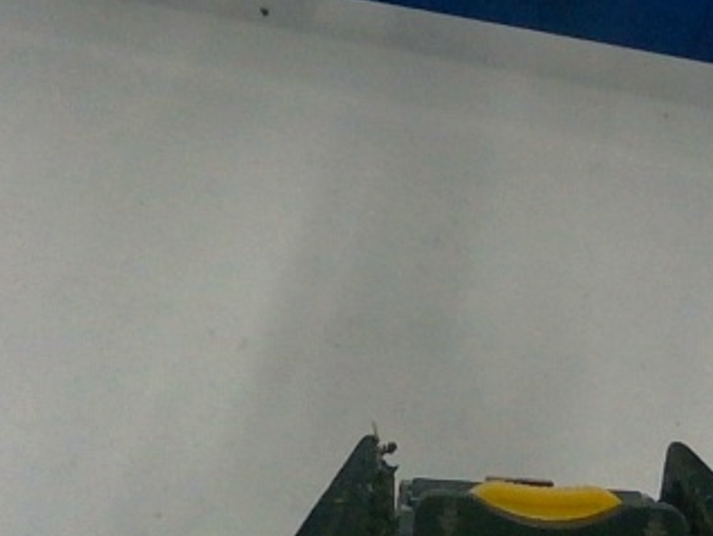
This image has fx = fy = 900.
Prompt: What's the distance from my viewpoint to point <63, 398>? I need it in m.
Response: around 0.318 m

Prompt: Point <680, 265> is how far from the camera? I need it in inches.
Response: around 14.2 in

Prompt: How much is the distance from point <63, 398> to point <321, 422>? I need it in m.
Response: around 0.089 m

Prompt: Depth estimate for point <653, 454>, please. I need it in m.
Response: around 0.307 m

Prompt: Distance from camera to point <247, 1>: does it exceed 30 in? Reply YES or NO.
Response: NO

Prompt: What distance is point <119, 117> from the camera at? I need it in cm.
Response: around 40.7 cm

